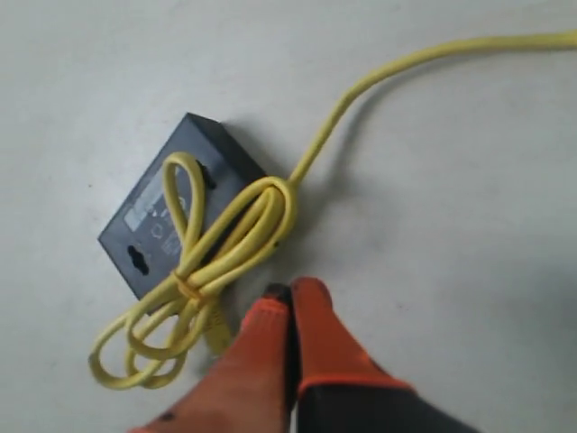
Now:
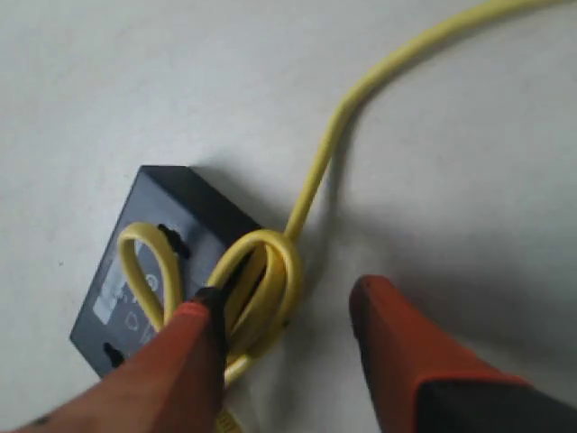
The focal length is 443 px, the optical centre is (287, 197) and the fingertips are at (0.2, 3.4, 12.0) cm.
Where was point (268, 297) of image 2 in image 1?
[267, 224]
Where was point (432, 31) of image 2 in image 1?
[430, 49]
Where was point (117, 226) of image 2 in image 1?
[159, 155]
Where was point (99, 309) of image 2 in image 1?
[130, 219]
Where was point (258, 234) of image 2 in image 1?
[269, 179]
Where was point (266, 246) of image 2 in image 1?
[273, 188]
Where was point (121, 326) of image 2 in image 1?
[147, 234]
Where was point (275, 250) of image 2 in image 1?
[280, 192]
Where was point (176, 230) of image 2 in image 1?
[207, 166]
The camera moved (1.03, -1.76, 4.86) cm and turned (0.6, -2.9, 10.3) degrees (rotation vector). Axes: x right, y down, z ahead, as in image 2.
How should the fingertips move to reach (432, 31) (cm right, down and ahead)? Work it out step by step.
Same point in image 1: (430, 49)
Lens distortion: small
Corrected for the turn = (430, 49) rotated by (-0.6, 2.9, -10.3) degrees = (426, 26)
Disparity in x = 426 - 432 = -6 px, too small to triangulate
Depth ≈ 12.3 cm
Right of the camera = (x - centre x) × depth / focal length = (432 - 287) × 12.3 / 443 = 4.0 cm
Down from the camera = (y - centre y) × depth / focal length = (31 - 197) × 12.3 / 443 = -4.6 cm
From the fingertips = (right, down, depth) - fingertips = (4.0, -4.6, 12.3) - (0.2, 3.4, 12.0) = (3.8, -8.0, 0.3) cm
Would the fingertips close on that exact spot? no
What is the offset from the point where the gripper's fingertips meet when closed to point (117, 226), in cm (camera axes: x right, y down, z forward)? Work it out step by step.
Same point in image 1: (159, 155)
Lens distortion: small
Corrected for the turn = (159, 155) rotated by (-0.6, 2.9, -10.3) degrees = (178, 181)
Disparity in x = 178 - 117 = 61 px
Pixels from centre = 178 - 287 = -109 px
Depth = (focal length × move right - pixels from centre × move ahead) / disparity = (443 × 1.03 - (-109) × 4.86) / 61 = (456.29 - (-529.74)) / 61 = 986.03 / 61 = 16.2 cm
Right of the camera = (x - centre x) × depth / focal length = (117 - 287) × 16.2 / 443 = -6.2 cm
Down from the camera = (y - centre y) × depth / focal length = (226 - 197) × 16.2 / 443 = 1.1 cm
From the fingertips = (right, down, depth) - fingertips = (-6.2, 1.1, 16.2) - (0.2, 3.4, 12.0) = (-6.4, -2.3, 4.2) cm
Would the fingertips close on that exact spot? no
